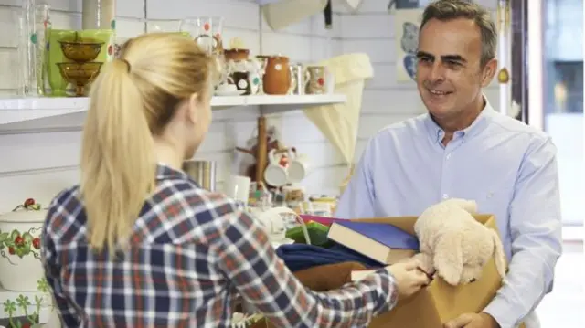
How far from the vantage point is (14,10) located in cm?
257

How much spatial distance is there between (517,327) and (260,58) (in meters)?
1.61

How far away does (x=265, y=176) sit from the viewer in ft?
12.6

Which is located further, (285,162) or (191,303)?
(285,162)

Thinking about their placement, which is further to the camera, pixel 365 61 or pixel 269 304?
pixel 365 61

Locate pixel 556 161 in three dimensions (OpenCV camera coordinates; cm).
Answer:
(61, -1, 233)

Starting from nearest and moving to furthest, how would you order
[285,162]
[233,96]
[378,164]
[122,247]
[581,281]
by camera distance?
[122,247], [378,164], [233,96], [285,162], [581,281]

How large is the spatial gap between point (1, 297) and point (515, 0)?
341cm

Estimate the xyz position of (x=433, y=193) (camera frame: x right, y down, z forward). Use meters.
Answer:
(0.34, 0.07, 2.45)

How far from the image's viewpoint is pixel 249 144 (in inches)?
154

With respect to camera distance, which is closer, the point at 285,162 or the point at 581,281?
the point at 285,162

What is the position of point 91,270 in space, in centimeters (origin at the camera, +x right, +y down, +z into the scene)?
(-29, 15, 146)

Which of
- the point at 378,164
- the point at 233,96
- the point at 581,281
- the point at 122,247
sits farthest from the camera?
the point at 581,281

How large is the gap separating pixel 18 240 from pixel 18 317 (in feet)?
0.61

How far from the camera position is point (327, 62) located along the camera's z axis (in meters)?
4.22

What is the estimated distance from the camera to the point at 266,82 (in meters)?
3.53

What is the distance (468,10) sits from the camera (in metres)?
2.47

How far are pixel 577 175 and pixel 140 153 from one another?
469 cm

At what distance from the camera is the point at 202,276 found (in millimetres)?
1441

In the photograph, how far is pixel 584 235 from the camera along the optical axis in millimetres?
5246

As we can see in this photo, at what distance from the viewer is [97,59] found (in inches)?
102

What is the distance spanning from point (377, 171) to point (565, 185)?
3.47 metres

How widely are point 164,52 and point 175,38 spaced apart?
43 millimetres
